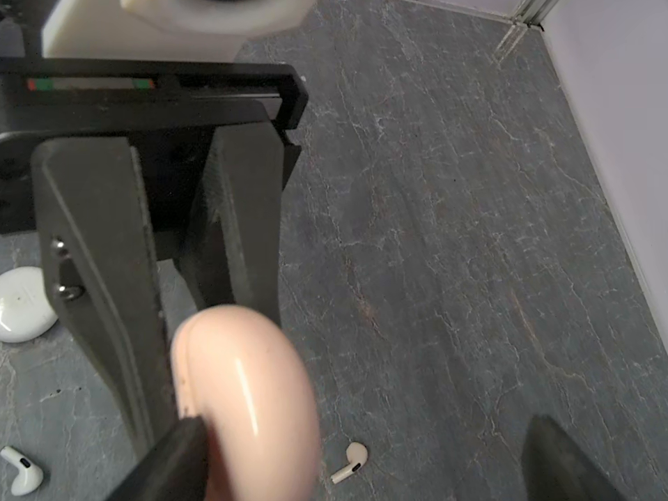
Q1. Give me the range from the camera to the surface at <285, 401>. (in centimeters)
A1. 10.4 cm from the camera.

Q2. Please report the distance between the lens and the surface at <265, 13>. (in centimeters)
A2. I'd say 9.2 cm.

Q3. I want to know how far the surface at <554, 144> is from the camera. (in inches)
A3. Looks like 24.0 in.

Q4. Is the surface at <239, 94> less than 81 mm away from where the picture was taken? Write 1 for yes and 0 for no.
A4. 0

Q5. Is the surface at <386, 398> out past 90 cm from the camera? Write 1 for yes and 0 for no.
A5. 0

